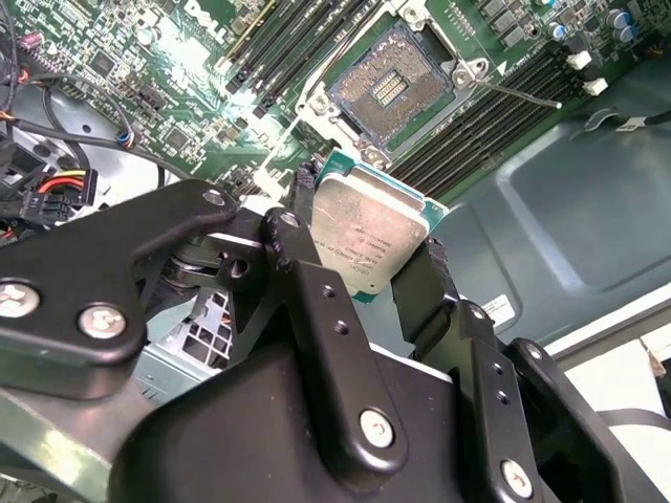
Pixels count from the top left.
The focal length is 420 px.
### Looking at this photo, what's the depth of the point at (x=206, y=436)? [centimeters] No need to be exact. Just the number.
6

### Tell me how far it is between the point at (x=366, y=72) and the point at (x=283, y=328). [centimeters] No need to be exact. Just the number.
20

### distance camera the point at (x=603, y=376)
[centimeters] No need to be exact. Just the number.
33

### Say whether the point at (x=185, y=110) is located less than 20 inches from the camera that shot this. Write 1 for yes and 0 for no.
1

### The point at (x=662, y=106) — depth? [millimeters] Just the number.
213

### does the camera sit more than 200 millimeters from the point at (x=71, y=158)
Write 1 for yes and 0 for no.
1

